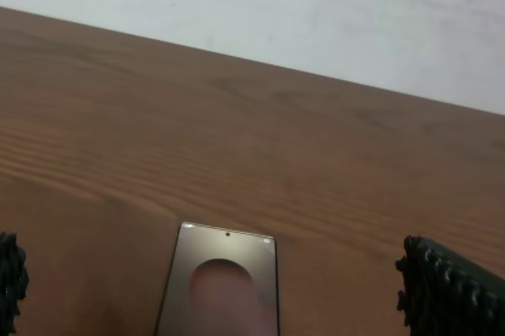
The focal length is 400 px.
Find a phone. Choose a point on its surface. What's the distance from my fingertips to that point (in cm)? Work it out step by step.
Where the fingertips would meet: at (217, 257), depth ≈ 9.5 cm
Phone: at (220, 301), depth ≈ 26.6 cm
Ahead = object depth - fingertip depth = 26.6 - 9.5 = 17.1 cm
Right of the fingertips ≈ 0.0 cm
Down from the fingertips ≈ 9.1 cm
Straight-line distance = √(ahead² + right² + down²) = √(17.1² + 0.0² + 9.1²) = 19.4 cm
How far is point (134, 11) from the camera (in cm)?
60.6
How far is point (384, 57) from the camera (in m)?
0.597
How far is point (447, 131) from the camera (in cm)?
54.0
